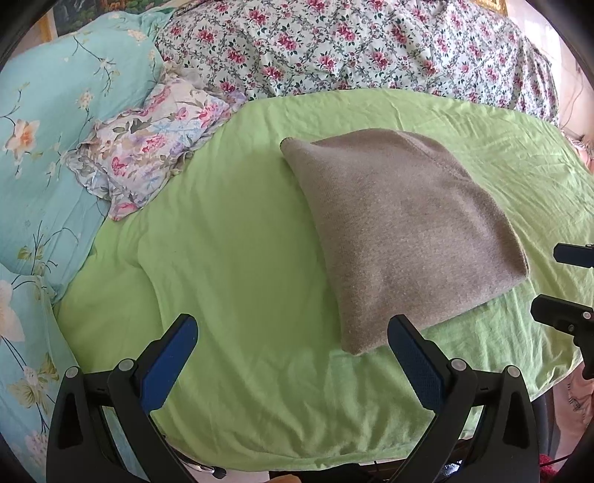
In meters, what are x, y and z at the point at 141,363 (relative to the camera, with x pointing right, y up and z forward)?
(-0.056, -0.042, 0.064)

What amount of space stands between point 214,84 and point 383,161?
558mm

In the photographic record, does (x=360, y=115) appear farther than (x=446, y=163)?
Yes

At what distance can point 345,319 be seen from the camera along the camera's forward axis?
6.66 inches

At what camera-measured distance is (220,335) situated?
0.215 m

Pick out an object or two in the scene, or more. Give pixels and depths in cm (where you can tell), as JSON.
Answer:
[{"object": "folded grey-brown sweater", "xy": [405, 230], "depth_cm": 18.7}, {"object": "green sheet", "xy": [230, 242], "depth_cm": 28.8}, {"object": "turquoise floral quilt", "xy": [56, 156]}, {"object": "small ruffled floral pillow", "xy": [149, 156], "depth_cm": 38.1}]

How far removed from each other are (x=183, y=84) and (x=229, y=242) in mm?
498

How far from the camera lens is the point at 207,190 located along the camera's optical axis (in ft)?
1.210

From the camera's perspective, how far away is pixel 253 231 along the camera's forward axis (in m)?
0.292

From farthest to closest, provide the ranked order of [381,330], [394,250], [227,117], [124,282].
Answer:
1. [227,117]
2. [124,282]
3. [394,250]
4. [381,330]

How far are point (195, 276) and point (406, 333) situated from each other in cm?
24.5

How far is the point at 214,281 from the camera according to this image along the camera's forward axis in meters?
0.255

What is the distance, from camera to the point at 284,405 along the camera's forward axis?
0.169m

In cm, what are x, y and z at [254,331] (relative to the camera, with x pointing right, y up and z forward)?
(-3.8, -8.0, 21.4)

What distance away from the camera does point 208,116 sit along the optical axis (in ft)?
1.541

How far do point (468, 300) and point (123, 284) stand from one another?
42.2 centimetres

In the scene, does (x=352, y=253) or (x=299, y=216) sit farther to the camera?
(x=299, y=216)

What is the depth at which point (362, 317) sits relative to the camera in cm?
16.4
